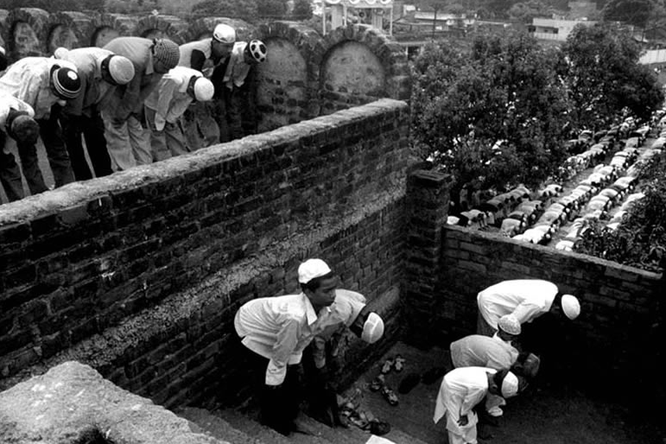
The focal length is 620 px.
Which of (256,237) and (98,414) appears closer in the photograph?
(98,414)

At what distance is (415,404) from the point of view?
257 inches

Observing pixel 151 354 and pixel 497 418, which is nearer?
pixel 151 354

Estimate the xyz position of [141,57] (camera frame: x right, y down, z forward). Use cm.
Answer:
(-184, -158, 617)

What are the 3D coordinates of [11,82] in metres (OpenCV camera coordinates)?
(-2.79, -1.21, 5.62)

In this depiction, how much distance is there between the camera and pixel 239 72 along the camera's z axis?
7.74m

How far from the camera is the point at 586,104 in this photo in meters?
27.5

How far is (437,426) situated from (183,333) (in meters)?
3.02

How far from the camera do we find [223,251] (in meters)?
4.74

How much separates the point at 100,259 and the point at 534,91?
626 inches

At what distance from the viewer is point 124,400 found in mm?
2394

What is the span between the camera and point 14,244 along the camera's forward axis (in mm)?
3348

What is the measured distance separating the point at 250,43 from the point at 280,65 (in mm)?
769

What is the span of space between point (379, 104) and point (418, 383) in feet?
10.2

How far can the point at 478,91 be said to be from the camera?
17.1 meters

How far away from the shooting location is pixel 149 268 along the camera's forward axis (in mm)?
4167

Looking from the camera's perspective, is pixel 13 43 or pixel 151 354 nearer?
pixel 151 354

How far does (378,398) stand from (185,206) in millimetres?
3396

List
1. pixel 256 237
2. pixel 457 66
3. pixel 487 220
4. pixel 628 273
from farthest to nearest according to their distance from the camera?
1. pixel 457 66
2. pixel 487 220
3. pixel 628 273
4. pixel 256 237

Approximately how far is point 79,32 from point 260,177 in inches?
244

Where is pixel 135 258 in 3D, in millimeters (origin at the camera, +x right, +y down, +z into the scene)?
(-1261, 236, 4049)

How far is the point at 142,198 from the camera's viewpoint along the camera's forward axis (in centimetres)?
400

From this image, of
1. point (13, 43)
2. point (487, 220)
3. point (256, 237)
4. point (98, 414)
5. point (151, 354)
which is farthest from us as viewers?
point (487, 220)
